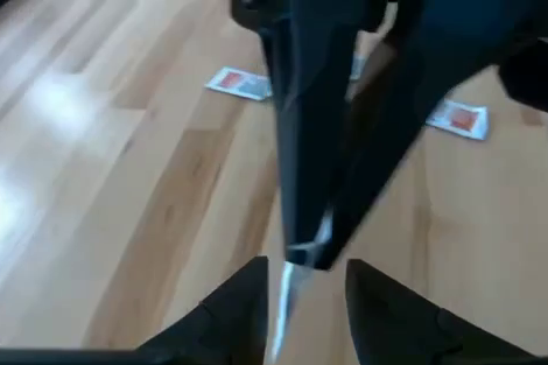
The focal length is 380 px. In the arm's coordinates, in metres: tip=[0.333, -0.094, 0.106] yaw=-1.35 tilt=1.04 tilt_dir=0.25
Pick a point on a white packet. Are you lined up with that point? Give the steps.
White packet: pixel (458, 118)
Going straight down, the gripper lands at: (314, 279)
Gap right in the picture ≈ 0.122 m
Gap up in the picture ≈ 0.183 m
Picture right, in the arm's axes = (cos(yaw), sin(yaw)) = (cos(-1.35), sin(-1.35)) = (0.219, -0.976)
Picture up, in the arm's axes = (-sin(yaw), cos(yaw)) = (0.976, 0.219)
Move = gap right × picture right + gap up × picture up = 0.122 × (0.219, -0.976) + 0.183 × (0.976, 0.219) = (0.205, -0.079) m
Target = tip + move = (0.333, -0.094) + (0.205, -0.079) = (0.538, -0.173) m
Length of the move = √(0.205² + (-0.079)²) = 0.220 m
Lined up (within 0.02 m)? 0.220 ≥ 0.02, so no
